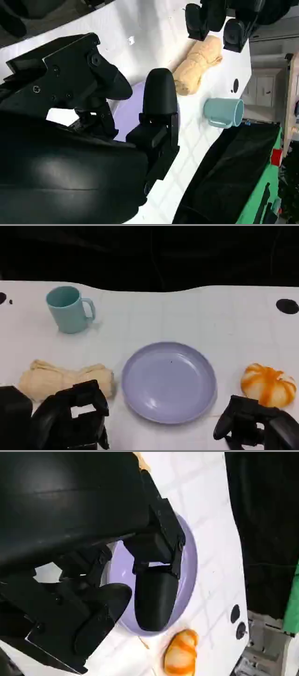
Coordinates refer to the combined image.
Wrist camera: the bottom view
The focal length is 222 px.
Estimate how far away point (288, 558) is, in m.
0.81
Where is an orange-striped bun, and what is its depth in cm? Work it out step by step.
Location: (180, 655)
Edges: (163, 654), (196, 656)
Size in pixels = √((196 - 163)² + (656 - 654)²) = 33 px
Real size ≈ 6.3 cm
Depth = focal length × real size / size in pixels = 222 × 6.3 / 33 = 42.4 cm
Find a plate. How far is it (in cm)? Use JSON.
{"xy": [189, 567], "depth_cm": 40.5}
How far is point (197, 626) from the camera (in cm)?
49.1
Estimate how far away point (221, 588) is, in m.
0.55
